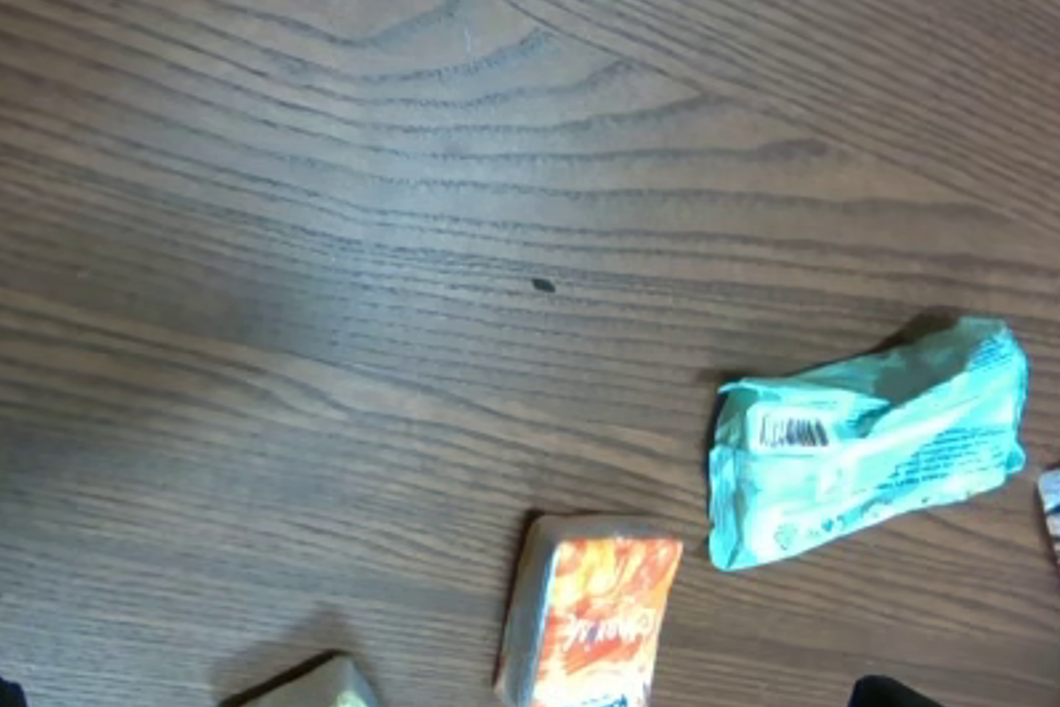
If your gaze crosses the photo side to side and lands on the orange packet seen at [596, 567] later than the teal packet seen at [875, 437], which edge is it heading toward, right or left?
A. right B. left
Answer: B
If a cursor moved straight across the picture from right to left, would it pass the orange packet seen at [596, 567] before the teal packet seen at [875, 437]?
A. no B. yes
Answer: A
